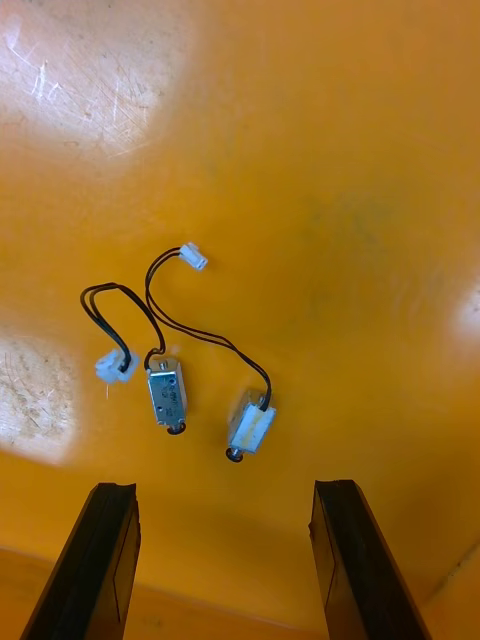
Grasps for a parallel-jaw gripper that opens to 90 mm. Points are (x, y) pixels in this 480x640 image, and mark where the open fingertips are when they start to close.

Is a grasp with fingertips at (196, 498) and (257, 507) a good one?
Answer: No

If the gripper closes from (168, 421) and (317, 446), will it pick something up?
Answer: No

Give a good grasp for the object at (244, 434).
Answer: [[218, 401], [285, 412]]

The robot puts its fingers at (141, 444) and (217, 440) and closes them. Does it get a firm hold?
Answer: No

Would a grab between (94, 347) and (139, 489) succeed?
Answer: No

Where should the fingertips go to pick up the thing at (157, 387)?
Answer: [[124, 398], [216, 391]]

